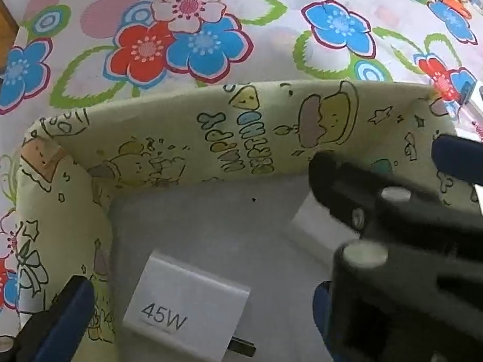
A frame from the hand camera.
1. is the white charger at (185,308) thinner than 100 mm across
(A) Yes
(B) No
A
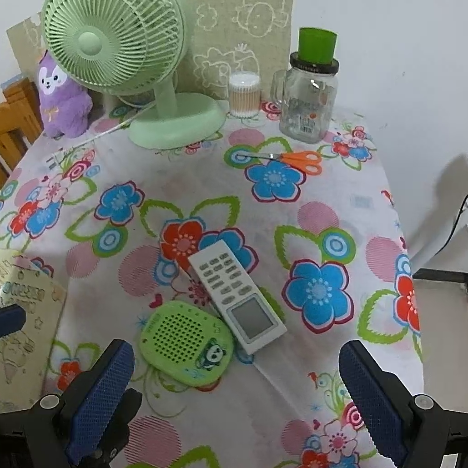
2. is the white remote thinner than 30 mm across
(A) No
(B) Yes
A
